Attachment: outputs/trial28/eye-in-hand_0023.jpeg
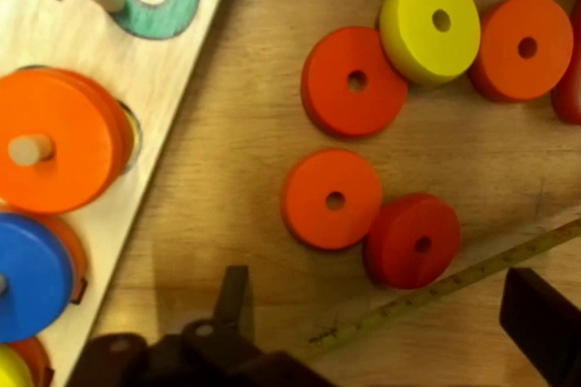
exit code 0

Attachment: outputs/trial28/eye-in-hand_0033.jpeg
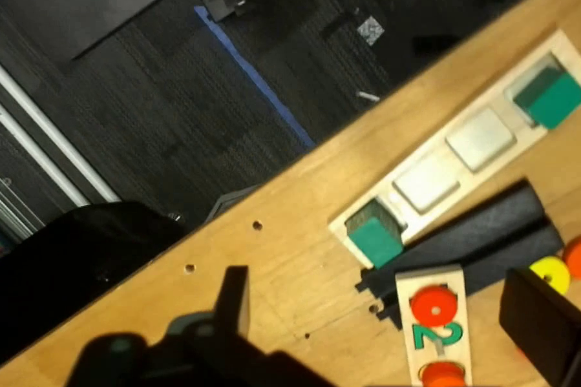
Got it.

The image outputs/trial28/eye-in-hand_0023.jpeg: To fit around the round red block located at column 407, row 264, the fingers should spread three centimetres.
